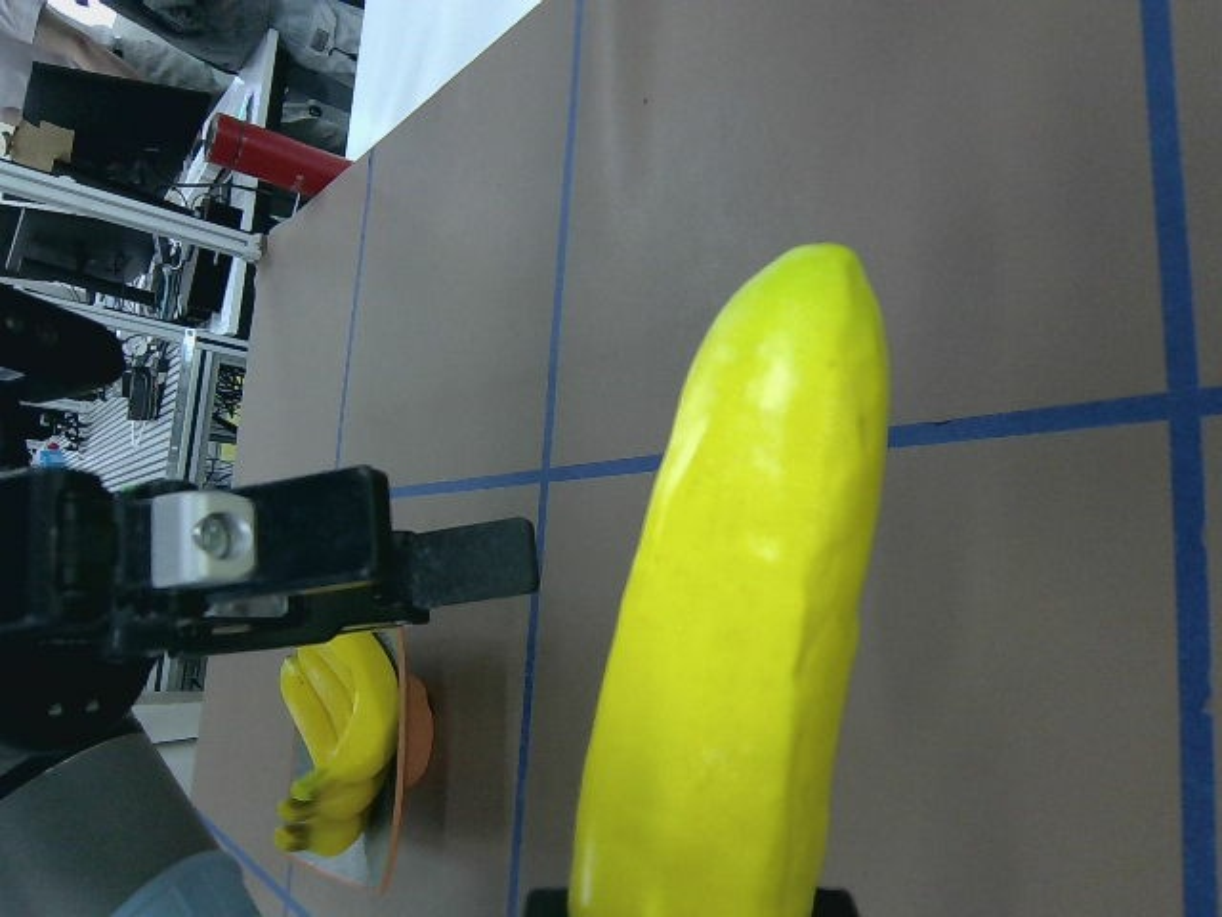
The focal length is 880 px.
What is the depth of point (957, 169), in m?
0.396
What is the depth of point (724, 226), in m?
0.513
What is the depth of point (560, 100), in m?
0.682
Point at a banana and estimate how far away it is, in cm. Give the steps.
Pixel: (707, 784)
Opposite edges: (633, 569), (856, 605)
Span in pixels = √((856 − 633)² + (605 − 569)²) = 226 px
Actual span ≈ 3.6 cm
Distance from the camera = focal length × actual span ÷ span in pixels = 880 × 3.6 ÷ 226 = 14.0 cm
